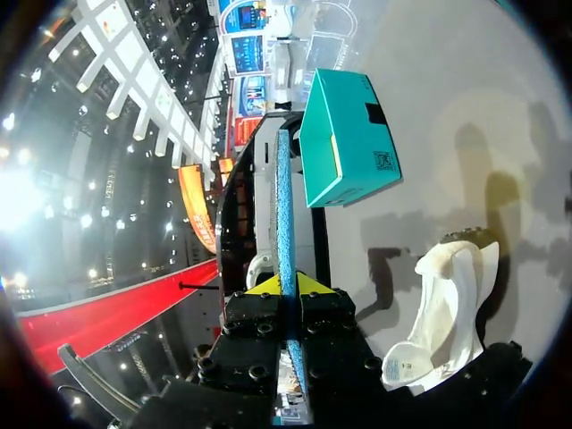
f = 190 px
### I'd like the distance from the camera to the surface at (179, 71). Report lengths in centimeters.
528.7

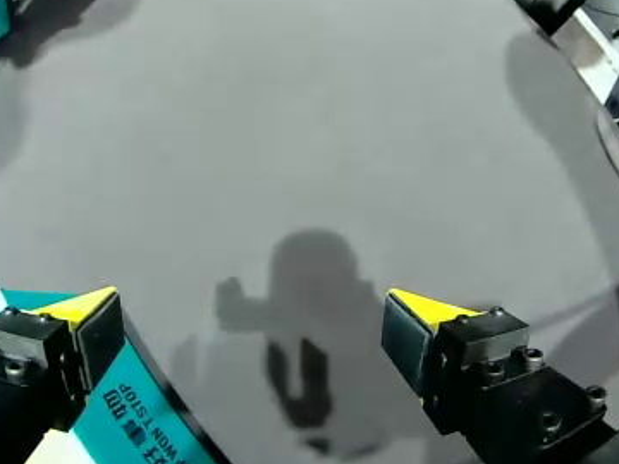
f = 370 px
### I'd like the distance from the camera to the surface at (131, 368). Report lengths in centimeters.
25.6

